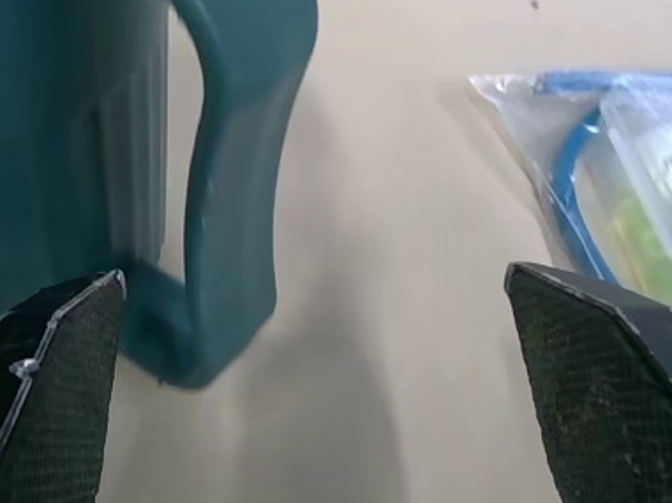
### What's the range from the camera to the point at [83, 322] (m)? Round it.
About 0.08 m

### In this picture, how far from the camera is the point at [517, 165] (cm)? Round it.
About 19 cm

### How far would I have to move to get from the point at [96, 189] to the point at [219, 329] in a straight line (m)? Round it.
About 0.03 m

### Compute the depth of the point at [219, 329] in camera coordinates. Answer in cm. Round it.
About 11 cm

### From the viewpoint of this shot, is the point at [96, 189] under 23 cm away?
Yes

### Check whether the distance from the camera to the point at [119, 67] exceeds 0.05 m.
Yes

